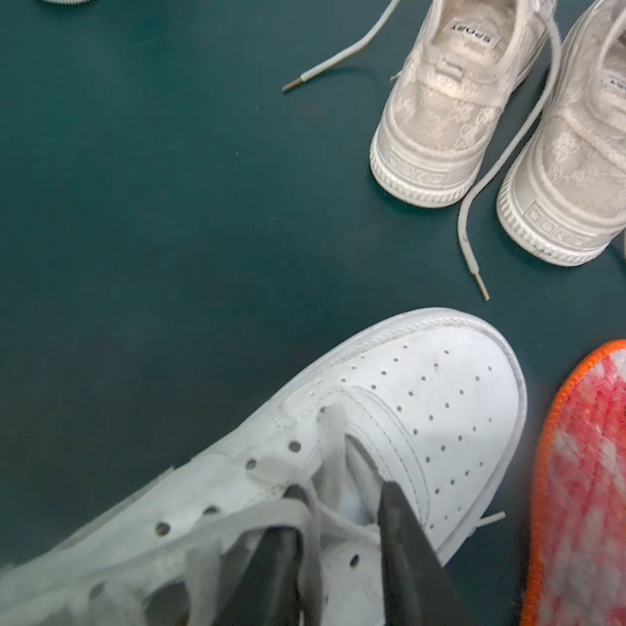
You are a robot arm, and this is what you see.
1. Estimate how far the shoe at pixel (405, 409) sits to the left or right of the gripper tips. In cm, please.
right by 2.4cm
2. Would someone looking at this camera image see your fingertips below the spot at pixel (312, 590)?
no
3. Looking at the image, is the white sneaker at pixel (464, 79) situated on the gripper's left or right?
right
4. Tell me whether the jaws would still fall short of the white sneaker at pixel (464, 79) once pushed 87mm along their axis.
yes
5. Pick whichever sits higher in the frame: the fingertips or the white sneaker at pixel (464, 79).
the white sneaker at pixel (464, 79)
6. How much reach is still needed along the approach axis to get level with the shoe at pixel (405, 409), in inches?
1.9in
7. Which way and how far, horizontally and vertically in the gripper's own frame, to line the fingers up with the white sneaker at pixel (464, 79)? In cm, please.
right by 6.6cm and up by 10.7cm
